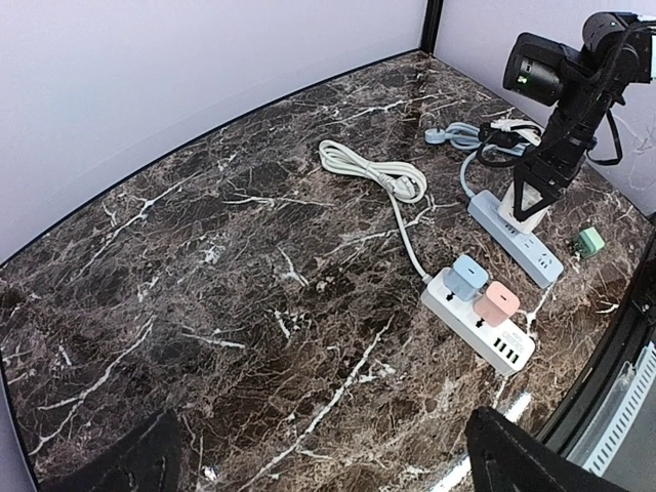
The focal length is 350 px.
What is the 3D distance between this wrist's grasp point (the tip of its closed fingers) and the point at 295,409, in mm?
304

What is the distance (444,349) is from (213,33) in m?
0.597

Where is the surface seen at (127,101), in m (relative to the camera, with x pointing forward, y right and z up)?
(0.489, -0.319, 0.241)

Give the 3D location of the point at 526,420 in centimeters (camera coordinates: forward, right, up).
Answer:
(34.2, 25.2, -21.2)

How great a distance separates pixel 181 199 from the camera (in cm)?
52.8

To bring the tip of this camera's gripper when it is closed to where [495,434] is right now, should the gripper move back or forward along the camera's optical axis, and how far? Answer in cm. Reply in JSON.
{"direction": "back", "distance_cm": 1.8}

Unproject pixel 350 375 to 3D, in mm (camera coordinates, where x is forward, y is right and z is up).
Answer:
(387, 35, -148)

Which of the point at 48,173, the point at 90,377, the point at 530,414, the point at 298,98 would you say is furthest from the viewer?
the point at 298,98

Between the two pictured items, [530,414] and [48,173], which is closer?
[530,414]

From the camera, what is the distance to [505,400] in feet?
1.178

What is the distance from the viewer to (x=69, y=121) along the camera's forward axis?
43.9 centimetres

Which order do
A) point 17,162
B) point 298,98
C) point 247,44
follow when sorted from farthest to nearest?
point 298,98 → point 247,44 → point 17,162

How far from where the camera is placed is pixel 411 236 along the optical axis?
487 millimetres

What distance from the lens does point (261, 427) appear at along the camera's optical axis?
0.355 m

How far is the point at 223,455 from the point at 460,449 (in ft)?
0.878

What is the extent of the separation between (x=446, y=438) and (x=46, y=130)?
70.8 cm

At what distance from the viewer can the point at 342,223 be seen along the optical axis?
0.499 meters

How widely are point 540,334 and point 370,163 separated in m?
0.352

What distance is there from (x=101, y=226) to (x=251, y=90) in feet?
1.242

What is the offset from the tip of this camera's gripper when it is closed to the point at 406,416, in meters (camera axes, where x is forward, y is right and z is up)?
(0.266, 0.095, -0.137)

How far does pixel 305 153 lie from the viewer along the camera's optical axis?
0.578 metres

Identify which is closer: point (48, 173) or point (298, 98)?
point (48, 173)

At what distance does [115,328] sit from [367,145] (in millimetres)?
492

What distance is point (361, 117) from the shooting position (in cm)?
63.1

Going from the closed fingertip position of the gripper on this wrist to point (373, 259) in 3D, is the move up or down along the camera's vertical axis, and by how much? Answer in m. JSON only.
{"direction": "up", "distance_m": 0.037}

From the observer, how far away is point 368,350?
40.2 cm
